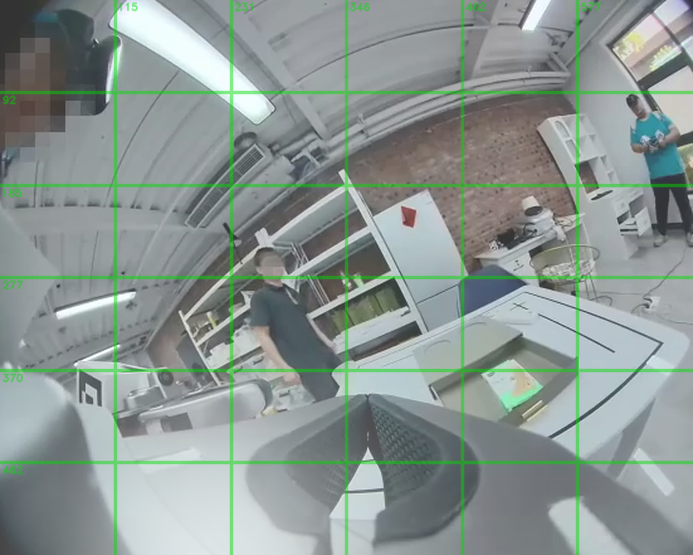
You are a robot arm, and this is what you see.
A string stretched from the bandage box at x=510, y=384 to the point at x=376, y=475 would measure 0.29 m.
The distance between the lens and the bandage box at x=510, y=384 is 0.23 m.
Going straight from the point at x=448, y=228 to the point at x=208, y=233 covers 3.42 m.
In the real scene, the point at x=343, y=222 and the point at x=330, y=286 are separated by 0.80 m, point to point.
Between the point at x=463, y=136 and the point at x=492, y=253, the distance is 1.52 m.
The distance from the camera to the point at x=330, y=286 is 2.38 m.
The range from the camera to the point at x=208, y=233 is 2.71 m.
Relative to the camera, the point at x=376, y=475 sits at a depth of 0.23 m.
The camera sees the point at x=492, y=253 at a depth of 1.64 m.
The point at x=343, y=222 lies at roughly 2.28 m from the camera.
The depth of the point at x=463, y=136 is 1.83 m.
